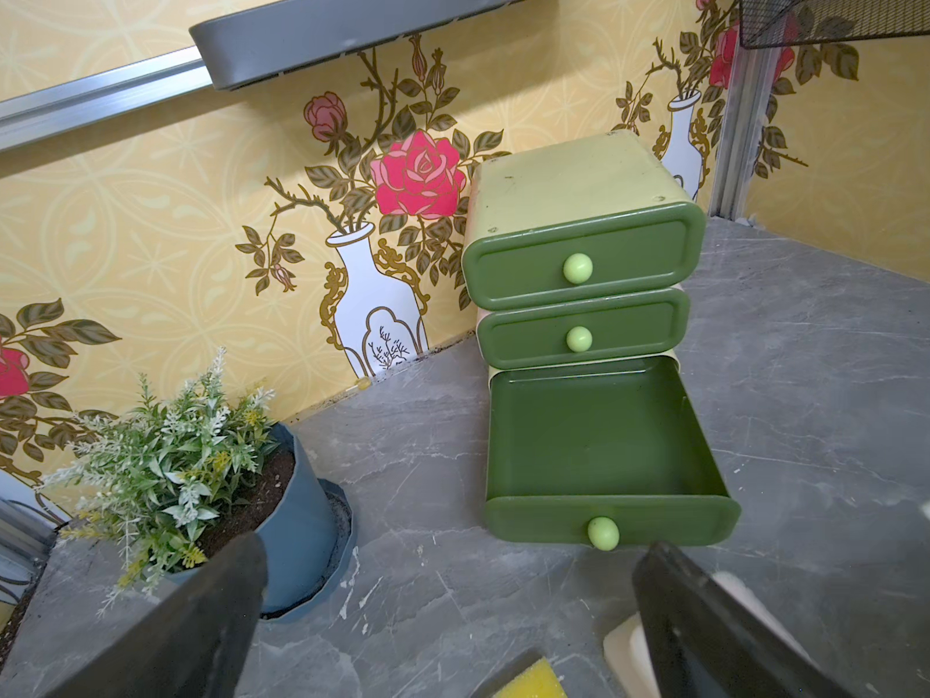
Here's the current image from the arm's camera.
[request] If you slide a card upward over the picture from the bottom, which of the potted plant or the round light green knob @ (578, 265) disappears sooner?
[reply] the potted plant
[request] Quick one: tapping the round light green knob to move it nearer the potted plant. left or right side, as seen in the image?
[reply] right
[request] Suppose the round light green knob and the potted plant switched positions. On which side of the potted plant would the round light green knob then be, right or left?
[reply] left
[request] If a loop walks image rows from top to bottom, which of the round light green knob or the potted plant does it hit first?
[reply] the round light green knob
